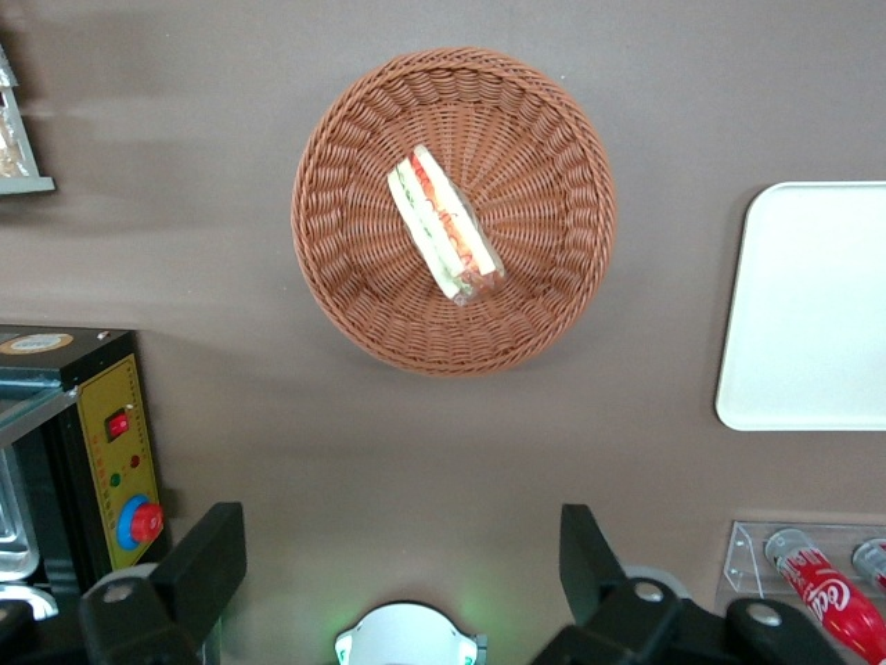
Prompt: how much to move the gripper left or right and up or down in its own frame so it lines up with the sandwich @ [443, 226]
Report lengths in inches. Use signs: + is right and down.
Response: (+0.4, -3.8)

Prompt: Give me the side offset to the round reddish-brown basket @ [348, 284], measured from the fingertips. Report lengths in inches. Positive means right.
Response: -3.3

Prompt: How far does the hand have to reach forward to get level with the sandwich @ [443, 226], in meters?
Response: 0.305

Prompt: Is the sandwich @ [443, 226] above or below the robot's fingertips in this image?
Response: Above.

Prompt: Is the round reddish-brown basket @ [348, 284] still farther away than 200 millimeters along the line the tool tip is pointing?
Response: Yep.

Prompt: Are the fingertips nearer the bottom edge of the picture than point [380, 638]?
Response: Nope.

